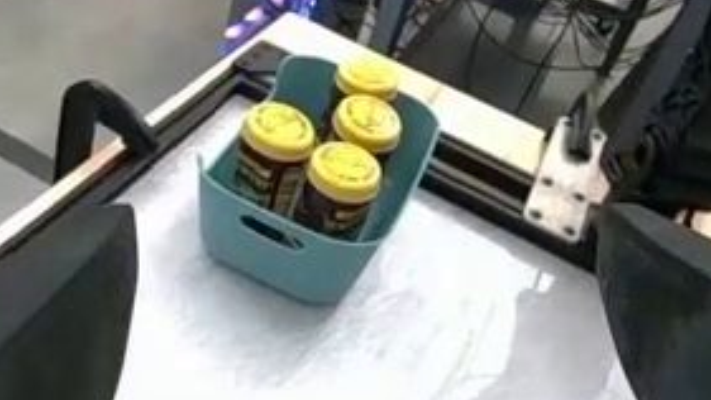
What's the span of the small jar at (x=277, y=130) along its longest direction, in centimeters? 7.0
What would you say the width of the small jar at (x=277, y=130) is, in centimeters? 4.7
